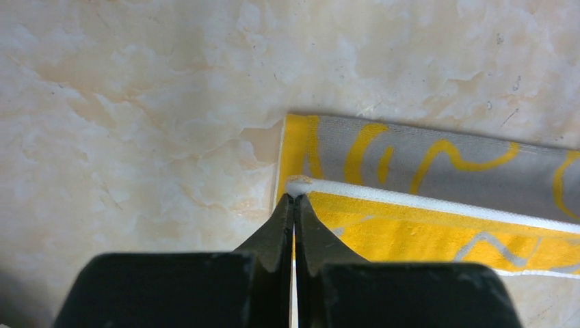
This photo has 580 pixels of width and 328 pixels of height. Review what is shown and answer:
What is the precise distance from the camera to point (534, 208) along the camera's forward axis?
0.808 ft

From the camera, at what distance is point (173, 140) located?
0.634 feet

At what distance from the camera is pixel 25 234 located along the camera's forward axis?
7.75 inches

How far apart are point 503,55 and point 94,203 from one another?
30.5cm

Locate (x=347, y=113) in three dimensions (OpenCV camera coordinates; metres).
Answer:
(0.036, -0.035, 0.206)

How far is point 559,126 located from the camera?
0.23 meters

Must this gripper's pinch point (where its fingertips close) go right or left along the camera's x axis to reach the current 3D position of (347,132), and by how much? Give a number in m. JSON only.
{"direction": "right", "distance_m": 0.037}

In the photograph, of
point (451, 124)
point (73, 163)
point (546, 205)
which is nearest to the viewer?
point (73, 163)

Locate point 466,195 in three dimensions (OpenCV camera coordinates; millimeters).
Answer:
(138, 25, 237)

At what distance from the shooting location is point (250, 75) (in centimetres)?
18.9

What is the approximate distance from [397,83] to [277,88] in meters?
0.08

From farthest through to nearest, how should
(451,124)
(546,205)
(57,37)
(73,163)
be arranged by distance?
(546,205) > (451,124) > (73,163) > (57,37)

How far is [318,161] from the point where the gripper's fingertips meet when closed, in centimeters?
6.8

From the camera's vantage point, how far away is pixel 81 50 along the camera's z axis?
171mm

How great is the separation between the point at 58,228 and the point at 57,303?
2.49 inches

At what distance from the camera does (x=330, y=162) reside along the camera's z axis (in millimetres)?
213

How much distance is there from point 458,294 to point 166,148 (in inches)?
7.64

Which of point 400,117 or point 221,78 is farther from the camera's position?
point 400,117

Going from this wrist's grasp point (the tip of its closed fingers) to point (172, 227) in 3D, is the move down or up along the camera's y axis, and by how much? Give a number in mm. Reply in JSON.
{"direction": "down", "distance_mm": 26}

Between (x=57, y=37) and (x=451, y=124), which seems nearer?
(x=57, y=37)

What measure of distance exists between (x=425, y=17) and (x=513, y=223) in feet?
0.61

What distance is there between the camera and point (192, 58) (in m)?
0.18

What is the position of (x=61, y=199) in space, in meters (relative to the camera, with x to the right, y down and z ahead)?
(-0.155, 0.023, 0.193)

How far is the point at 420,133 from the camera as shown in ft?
0.71

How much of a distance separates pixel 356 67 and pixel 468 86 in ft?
0.29

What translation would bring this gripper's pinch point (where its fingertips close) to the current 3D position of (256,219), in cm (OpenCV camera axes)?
(-2.9, 2.2, 7.0)
